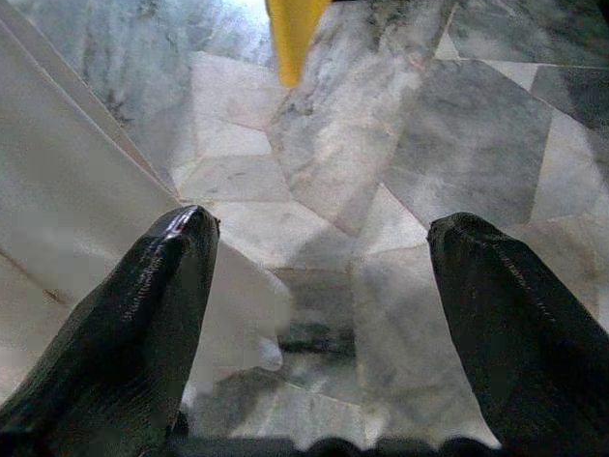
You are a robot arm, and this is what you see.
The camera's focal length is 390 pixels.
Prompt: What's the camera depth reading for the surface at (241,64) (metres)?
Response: Maybe 1.038 meters.

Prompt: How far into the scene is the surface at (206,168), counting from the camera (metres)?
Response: I'd estimate 0.891 meters.

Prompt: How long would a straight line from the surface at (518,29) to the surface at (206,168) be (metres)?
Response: Estimated: 0.884 meters.

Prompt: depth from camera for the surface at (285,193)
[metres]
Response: I'd estimate 0.847 meters.

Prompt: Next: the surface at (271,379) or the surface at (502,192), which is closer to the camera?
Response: The surface at (271,379) is nearer the lens.

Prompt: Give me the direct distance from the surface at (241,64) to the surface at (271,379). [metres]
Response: About 0.795 meters, straight-line.

